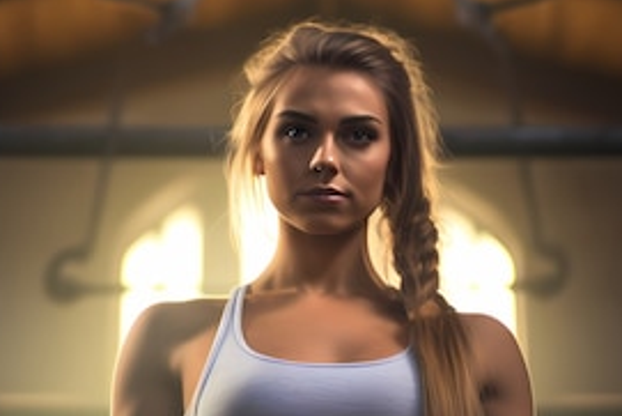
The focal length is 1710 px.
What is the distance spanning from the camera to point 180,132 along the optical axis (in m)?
5.50

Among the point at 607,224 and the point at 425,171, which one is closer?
the point at 425,171

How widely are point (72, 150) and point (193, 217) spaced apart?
11.5ft

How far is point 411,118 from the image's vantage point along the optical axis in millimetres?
1436

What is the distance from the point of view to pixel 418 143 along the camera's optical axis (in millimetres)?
1446

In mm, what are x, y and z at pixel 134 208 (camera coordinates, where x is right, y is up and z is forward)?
(-918, 0, 8889)

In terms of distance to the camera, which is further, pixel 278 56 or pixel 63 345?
pixel 63 345

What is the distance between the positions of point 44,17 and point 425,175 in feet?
24.1

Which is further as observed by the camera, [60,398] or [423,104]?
[60,398]

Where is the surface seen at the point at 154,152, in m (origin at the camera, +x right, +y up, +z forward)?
(-0.50, 0.18, 5.48)

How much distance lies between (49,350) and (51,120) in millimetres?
1321

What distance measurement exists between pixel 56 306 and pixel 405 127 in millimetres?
7272

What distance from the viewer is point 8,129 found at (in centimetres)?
556

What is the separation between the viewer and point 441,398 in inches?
50.9

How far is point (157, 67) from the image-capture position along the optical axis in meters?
9.24

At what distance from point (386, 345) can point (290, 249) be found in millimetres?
132

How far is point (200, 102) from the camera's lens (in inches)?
365

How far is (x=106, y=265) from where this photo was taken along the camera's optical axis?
877cm

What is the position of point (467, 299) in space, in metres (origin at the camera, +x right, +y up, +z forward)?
(0.79, -0.47, 8.71)

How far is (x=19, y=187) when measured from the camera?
8912 millimetres

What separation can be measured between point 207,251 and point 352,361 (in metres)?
7.51
